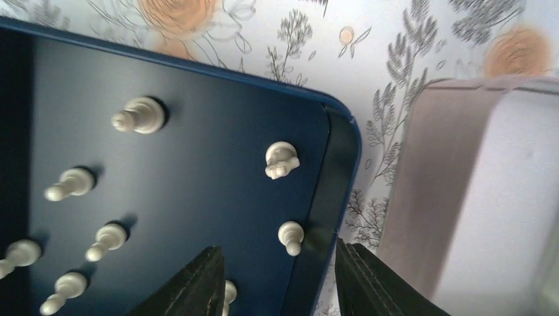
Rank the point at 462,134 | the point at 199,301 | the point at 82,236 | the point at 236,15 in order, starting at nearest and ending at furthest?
the point at 199,301, the point at 462,134, the point at 236,15, the point at 82,236

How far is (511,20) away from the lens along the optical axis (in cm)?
15.7

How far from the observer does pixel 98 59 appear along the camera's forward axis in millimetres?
145

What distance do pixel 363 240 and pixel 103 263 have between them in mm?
165

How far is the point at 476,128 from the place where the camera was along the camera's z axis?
4.58 inches

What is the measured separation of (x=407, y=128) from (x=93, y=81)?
176mm

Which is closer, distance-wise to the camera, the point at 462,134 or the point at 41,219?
the point at 462,134

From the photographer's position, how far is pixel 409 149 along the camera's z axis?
0.542 feet

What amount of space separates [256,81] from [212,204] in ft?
0.31

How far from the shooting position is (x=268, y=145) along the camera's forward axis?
0.534 ft

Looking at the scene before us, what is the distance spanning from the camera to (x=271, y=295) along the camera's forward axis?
18.8cm

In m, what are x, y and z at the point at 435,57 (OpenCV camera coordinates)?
(0.088, -0.059, 0.159)

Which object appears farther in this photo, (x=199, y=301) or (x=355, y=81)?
(x=355, y=81)

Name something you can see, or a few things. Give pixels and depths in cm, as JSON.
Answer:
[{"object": "dark blue tray", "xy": [198, 178], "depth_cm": 16.5}]

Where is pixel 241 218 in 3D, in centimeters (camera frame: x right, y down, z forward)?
(-2.4, 3.5, 17.3)

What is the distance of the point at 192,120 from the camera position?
0.512 feet

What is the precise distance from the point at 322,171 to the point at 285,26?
83 millimetres

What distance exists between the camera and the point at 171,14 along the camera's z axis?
0.14m
